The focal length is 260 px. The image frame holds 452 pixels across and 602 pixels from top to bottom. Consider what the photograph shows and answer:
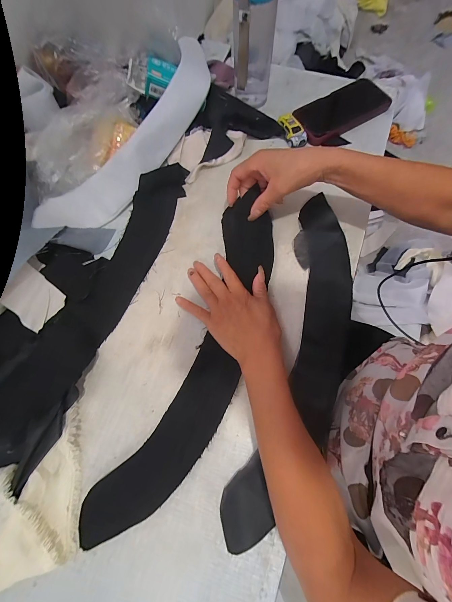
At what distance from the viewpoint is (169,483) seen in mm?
295

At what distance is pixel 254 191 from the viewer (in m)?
0.372

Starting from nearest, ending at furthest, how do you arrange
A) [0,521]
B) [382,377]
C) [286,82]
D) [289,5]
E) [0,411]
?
[0,521], [0,411], [382,377], [286,82], [289,5]

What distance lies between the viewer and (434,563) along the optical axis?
155 mm

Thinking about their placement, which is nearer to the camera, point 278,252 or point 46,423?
point 46,423

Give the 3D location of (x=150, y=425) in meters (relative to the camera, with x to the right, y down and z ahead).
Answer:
(-0.094, 0.156, 0.323)

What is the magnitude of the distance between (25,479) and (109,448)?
87 millimetres

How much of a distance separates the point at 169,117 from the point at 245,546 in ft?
1.976

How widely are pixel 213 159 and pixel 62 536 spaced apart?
0.548m

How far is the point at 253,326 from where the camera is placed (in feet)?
1.005

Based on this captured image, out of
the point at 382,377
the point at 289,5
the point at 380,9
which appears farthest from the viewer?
the point at 380,9

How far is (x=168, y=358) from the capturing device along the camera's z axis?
0.348 meters

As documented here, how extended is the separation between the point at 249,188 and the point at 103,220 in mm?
233

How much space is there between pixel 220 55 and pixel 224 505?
0.766m

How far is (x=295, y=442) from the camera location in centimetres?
25.9

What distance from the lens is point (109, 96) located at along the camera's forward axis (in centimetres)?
40.8

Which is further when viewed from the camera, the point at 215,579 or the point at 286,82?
the point at 286,82

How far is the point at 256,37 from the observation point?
39.2cm

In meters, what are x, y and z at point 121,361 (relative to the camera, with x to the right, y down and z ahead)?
(-0.142, 0.082, 0.349)

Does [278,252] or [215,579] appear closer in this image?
[215,579]

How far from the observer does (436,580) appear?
15.4 cm

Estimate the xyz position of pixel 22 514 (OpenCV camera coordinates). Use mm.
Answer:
(-221, 232, 280)

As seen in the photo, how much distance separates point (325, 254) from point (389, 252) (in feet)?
1.854
